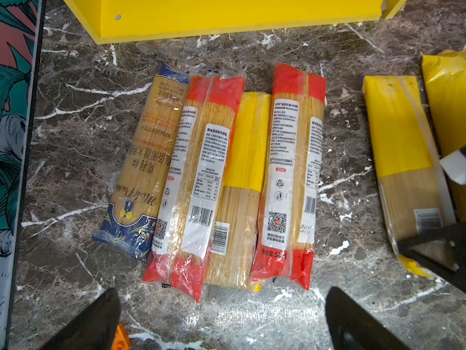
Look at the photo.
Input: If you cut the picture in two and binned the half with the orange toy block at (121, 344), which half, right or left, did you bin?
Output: left
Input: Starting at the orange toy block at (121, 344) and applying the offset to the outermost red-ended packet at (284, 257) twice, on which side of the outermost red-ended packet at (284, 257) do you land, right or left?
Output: right
